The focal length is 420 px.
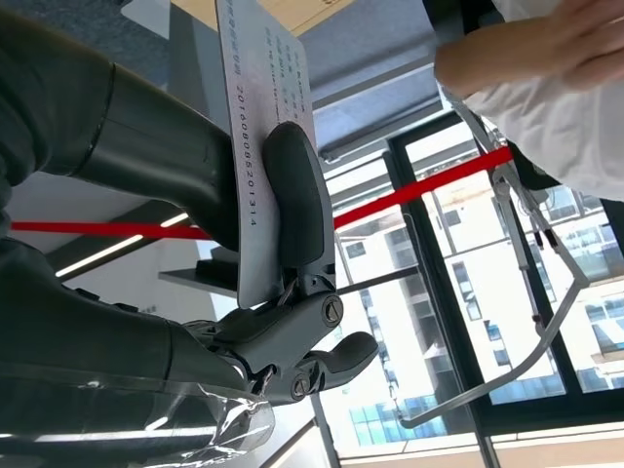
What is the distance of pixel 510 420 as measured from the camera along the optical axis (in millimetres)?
2920

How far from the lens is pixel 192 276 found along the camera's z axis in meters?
1.106

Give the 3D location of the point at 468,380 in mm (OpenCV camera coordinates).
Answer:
(1101, 1036, 2959)

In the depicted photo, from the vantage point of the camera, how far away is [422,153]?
131.47 inches

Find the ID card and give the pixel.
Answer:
(255, 126)

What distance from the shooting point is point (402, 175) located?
3.292 meters

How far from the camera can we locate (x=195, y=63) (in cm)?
123.7

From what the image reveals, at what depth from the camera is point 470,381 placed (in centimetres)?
295.6

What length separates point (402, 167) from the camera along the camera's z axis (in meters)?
3.286

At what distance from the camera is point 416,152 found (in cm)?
335.4

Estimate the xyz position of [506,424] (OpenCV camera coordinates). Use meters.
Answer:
(1.357, 1.334, 2.927)
